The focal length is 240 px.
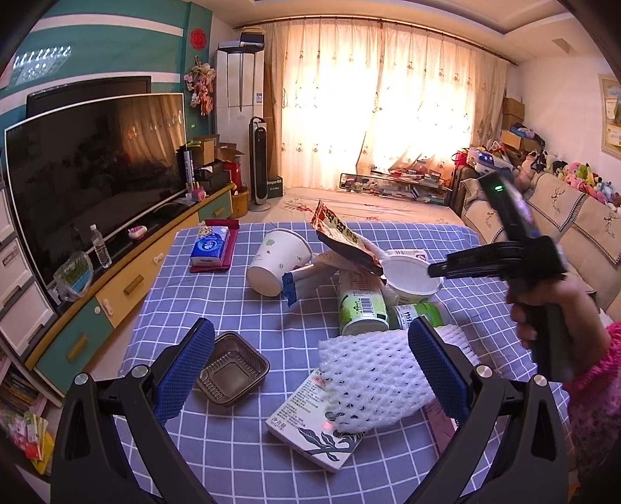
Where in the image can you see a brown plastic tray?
(232, 366)

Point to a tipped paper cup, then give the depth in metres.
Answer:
[275,264], 0.302 metres

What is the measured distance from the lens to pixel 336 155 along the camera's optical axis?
259.5 cm

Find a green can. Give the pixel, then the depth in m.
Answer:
(360,306), 0.236 m

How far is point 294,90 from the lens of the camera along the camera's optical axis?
225.6 centimetres

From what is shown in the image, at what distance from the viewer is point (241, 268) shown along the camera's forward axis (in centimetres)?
37.4

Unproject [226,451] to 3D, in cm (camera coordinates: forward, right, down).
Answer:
(14.6, -7.1, 17.1)

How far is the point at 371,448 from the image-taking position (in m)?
0.154

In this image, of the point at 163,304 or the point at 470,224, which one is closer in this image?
the point at 163,304

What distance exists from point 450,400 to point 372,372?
0.388 ft

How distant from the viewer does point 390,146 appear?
2.434 m

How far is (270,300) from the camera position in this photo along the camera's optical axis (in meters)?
0.318

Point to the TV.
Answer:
[97,163]

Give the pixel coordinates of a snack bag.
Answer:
[342,240]

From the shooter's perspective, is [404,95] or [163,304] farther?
[404,95]

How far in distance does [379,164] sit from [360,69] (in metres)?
1.164

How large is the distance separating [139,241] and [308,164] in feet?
6.913

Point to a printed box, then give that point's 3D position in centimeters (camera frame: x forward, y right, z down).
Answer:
[310,430], at (14.8, 0.2, 13.5)

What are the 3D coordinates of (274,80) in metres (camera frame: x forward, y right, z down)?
(2.199, -0.389, -2.026)

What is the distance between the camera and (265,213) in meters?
2.305

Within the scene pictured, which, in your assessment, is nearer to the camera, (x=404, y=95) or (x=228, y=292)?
(x=228, y=292)

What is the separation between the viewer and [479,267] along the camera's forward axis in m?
0.185

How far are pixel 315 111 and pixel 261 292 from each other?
8.702ft
